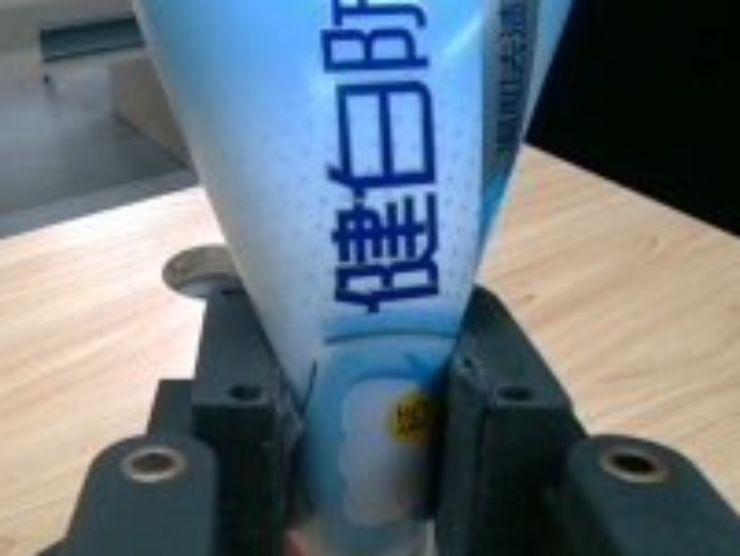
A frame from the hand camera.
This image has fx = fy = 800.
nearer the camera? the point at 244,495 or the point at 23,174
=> The point at 244,495.
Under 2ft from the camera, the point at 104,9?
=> No.
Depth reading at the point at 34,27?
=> 4.4ft.
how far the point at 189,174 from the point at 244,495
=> 5.9ft.
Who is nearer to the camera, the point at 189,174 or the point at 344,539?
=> The point at 344,539.
